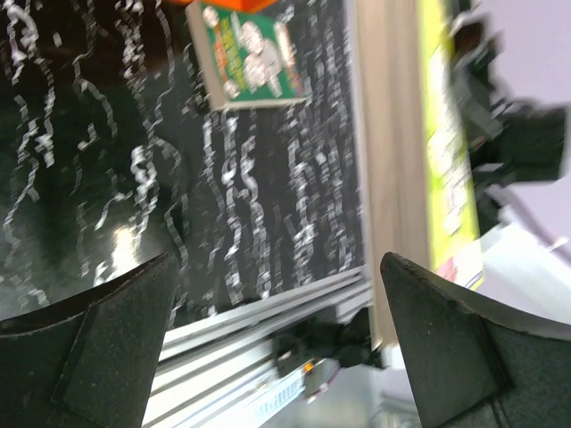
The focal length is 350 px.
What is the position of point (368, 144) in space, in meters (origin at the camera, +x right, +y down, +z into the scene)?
(0.039, -0.035, 0.166)

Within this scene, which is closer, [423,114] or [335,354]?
[423,114]

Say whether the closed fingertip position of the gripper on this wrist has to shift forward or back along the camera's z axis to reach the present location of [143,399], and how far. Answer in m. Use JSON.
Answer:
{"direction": "back", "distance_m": 0.038}

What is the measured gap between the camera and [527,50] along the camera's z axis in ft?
2.167

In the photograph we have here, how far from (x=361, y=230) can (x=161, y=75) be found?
0.565m

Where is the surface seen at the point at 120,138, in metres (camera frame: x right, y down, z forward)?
(-0.170, -0.081, 0.355)

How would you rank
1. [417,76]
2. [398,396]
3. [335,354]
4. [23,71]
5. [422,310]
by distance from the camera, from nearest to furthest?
[422,310]
[417,76]
[23,71]
[335,354]
[398,396]

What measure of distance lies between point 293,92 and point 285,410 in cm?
50.3

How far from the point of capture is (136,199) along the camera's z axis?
363 millimetres

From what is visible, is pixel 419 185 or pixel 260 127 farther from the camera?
pixel 260 127

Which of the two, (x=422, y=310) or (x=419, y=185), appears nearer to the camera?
(x=422, y=310)

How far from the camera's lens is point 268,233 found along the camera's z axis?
1.765ft

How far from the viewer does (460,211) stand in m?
0.201

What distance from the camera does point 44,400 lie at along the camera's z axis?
2.61 inches

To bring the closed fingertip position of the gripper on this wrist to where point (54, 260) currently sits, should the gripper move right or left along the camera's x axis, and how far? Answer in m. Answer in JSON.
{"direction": "left", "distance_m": 0.199}

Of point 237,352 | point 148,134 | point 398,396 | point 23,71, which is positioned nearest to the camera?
point 23,71

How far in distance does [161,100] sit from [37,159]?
151mm

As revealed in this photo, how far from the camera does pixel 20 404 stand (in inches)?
2.45

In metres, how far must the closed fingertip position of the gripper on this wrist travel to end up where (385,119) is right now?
0.081

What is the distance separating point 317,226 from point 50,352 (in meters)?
0.600

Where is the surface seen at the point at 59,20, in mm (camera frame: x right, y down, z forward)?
(-208, -180, 315)

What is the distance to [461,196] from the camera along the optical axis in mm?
202

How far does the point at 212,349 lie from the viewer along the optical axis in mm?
433

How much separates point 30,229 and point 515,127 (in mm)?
431

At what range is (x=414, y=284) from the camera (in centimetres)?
11.6

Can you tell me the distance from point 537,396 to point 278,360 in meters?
0.495

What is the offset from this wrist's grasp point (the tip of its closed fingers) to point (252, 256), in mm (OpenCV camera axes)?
(-47, 37, 356)
